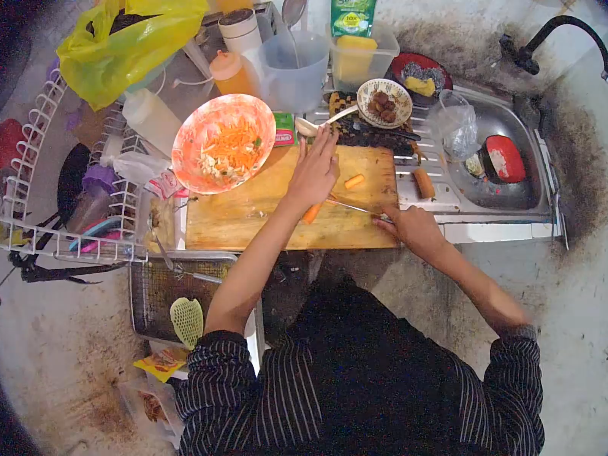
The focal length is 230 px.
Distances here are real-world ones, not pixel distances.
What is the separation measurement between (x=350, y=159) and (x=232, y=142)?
8.43 inches

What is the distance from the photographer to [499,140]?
0.509 m

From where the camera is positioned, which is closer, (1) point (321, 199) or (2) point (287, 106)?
(1) point (321, 199)

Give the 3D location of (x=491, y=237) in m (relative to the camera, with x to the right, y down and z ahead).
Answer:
(0.408, 0.019, 0.389)

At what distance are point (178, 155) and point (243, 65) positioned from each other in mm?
192

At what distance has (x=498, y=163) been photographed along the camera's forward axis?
513mm

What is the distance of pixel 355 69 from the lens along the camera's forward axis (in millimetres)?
401

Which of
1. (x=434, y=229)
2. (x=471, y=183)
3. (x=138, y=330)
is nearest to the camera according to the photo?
(x=434, y=229)

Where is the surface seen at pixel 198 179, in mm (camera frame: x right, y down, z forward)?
(-184, -85, 371)

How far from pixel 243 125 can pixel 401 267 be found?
43.12 inches

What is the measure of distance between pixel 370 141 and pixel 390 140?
44 mm

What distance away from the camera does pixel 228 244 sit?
405 millimetres

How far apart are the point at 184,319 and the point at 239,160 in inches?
20.00

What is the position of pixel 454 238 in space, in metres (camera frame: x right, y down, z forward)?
(0.303, 0.021, 0.403)

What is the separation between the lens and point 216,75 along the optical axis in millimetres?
319

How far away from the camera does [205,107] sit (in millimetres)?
355

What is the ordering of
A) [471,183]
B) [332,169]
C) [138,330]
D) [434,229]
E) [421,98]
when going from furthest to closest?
[138,330]
[471,183]
[421,98]
[332,169]
[434,229]

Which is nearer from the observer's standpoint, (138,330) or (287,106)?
(287,106)

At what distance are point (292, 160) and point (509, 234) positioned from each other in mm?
513

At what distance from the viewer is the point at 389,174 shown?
0.395m

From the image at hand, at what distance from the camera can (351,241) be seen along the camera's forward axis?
393 mm

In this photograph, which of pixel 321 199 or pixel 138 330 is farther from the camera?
pixel 138 330

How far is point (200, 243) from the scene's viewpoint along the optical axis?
1.329ft
